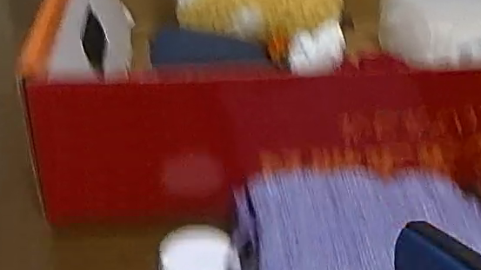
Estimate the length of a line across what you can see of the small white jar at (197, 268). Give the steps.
Real size ≈ 3.0 cm
Endpoints: (157, 268), (239, 268)
Size in pixels = 239 - 157 = 82 px
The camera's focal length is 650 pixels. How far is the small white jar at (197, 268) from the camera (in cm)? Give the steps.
Distance from the camera = focal length * real size / size in pixels = 650 * 3.0 / 82 = 23.8 cm
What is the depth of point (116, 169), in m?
0.25
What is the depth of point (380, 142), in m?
0.25
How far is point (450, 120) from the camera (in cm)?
24.7
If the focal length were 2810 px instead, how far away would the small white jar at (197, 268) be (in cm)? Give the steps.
Distance from the camera = focal length * real size / size in pixels = 2810 * 3.0 / 82 = 102.8 cm
